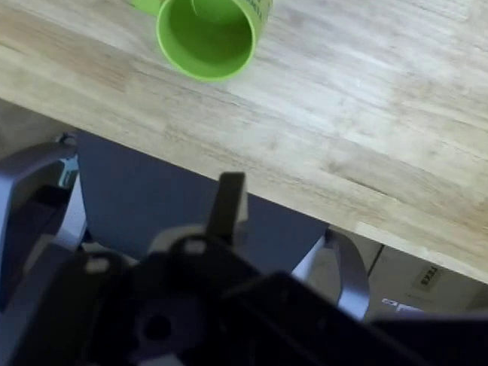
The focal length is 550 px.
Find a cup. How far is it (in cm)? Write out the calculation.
Location: (209, 6)
Edge pixels: (156, 31), (269, 8)
Apparent size = sqrt((269 - 156)^2 + (31 - 8)^2) = 115 px
Physical size ≈ 10.2 cm
Distance from the camera = focal length * physical size / apparent size = 550 * 10.2 / 115 = 48.8 cm
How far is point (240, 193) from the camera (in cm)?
14.2
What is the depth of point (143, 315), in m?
0.11
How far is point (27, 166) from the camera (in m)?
0.84
